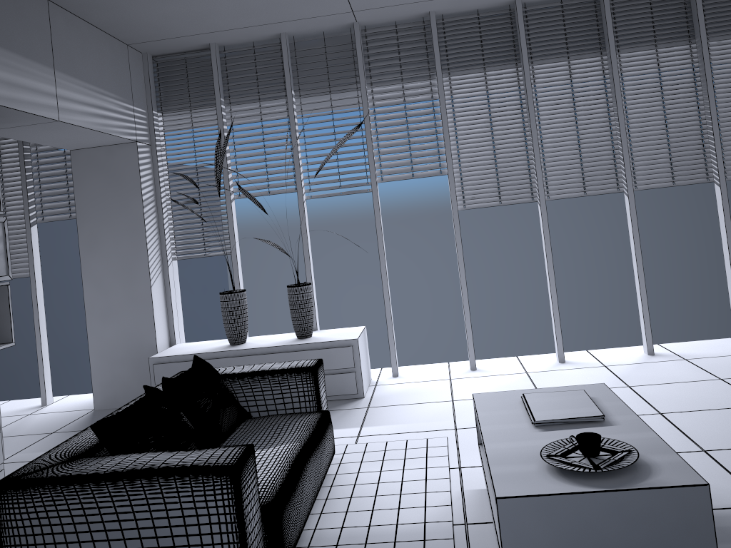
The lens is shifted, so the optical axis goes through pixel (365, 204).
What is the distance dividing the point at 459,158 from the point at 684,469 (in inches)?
142

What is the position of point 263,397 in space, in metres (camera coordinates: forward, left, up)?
(3.50, 0.57, -1.07)

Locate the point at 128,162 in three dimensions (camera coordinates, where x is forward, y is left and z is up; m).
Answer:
(5.34, 2.01, 0.35)

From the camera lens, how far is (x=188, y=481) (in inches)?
82.7

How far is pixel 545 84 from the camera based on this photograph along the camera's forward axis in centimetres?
538

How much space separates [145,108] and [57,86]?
52.9 inches

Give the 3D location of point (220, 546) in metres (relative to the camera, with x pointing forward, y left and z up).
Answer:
(2.08, 0.48, -1.13)

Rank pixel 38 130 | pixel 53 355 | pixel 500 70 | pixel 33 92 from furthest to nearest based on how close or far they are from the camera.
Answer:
pixel 53 355 > pixel 500 70 > pixel 38 130 > pixel 33 92

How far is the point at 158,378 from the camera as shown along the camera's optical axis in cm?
492

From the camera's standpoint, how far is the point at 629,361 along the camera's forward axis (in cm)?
498

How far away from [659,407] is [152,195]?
4.24m

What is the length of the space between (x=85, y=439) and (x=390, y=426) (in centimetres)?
202

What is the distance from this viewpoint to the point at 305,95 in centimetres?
559

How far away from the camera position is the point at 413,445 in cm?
363

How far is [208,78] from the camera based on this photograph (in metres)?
5.90

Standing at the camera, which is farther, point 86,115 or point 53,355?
point 53,355

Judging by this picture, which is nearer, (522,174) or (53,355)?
(522,174)

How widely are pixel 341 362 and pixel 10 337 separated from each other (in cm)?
225

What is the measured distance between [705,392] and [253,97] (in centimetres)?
430

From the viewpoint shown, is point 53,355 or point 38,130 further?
point 53,355

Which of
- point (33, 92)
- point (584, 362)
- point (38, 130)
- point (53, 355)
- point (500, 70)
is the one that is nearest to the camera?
point (33, 92)

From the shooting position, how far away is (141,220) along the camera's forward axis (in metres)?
5.32

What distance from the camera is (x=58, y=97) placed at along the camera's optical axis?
4259 millimetres
